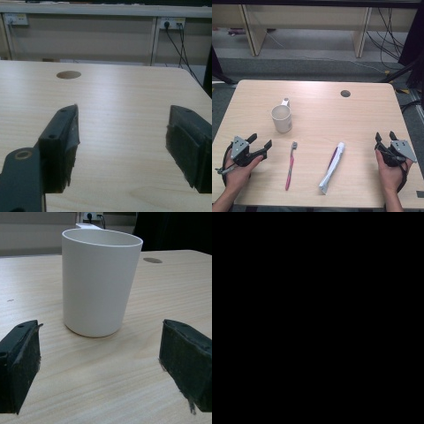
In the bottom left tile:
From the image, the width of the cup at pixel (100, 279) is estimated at 6.9 cm.
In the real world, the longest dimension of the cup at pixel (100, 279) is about 11.7 cm.
